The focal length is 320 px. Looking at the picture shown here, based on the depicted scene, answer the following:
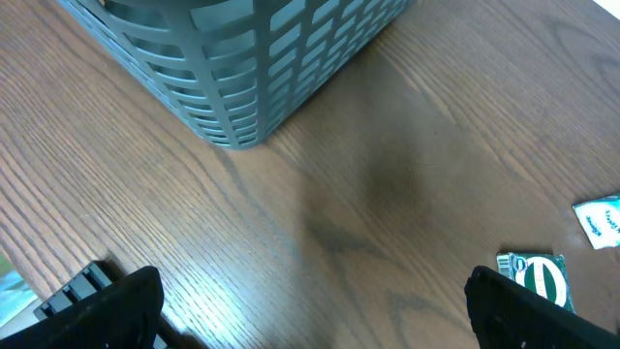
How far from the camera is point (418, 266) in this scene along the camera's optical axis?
13.34 inches

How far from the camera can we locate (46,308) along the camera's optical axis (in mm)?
277

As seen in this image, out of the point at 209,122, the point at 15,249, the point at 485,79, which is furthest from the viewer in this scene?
the point at 485,79

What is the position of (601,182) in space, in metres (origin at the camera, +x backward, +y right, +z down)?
(-0.393, 0.364, 0.009)

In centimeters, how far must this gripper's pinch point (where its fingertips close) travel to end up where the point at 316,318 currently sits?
24.4

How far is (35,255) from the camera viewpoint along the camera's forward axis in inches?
11.81

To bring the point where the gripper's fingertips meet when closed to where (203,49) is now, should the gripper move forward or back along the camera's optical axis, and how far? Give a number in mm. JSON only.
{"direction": "forward", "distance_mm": 54}

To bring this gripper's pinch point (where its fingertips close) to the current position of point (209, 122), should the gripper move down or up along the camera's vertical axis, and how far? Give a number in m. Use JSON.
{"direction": "up", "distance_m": 0.076}

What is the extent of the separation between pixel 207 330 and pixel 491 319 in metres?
0.285

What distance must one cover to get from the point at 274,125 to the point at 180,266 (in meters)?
0.171

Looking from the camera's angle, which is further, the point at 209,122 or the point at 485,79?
the point at 485,79

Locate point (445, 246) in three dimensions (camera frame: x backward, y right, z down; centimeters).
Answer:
(-34.8, 14.7, 7.9)

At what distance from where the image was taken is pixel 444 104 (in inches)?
15.70

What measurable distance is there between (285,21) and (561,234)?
39.9 centimetres

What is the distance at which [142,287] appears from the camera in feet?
0.285

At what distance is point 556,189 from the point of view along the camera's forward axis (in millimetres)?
384

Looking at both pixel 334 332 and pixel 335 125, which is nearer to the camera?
pixel 334 332

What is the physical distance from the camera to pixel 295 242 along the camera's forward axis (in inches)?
13.05

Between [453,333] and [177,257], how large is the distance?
0.963ft

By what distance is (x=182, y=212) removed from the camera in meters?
0.327

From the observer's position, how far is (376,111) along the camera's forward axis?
38.5 cm

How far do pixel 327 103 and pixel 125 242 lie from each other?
0.266m

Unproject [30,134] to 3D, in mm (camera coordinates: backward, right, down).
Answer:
(-331, -300, -44)

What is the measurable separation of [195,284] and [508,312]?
0.968 ft

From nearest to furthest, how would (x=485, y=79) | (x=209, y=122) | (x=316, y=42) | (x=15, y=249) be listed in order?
(x=316, y=42), (x=209, y=122), (x=15, y=249), (x=485, y=79)

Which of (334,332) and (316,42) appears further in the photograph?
(334,332)

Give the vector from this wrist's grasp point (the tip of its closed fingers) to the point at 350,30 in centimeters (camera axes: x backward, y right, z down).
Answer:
(-17.4, 3.3, -15.8)
